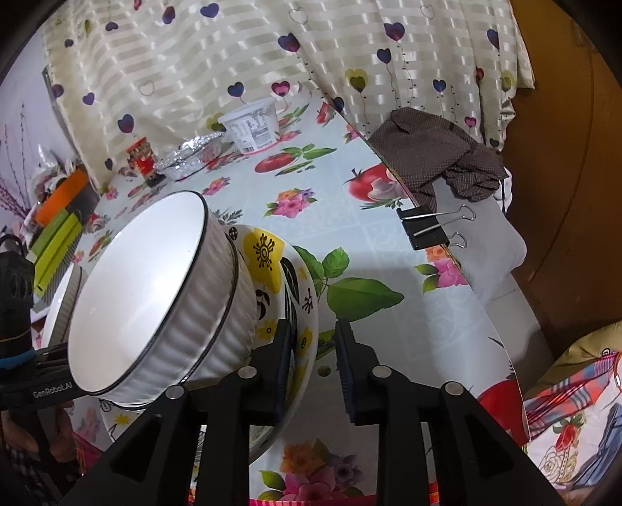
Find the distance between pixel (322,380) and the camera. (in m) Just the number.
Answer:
0.128
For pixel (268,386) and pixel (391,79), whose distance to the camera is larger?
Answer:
pixel (391,79)
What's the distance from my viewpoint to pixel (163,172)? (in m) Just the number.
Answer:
0.419
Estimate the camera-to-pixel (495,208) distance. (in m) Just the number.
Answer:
0.440
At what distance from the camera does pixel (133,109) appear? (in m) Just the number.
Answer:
0.440
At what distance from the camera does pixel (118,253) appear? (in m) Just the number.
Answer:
0.136
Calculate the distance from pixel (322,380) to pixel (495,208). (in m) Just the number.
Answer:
0.575
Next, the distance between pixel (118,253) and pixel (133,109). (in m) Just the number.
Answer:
0.653
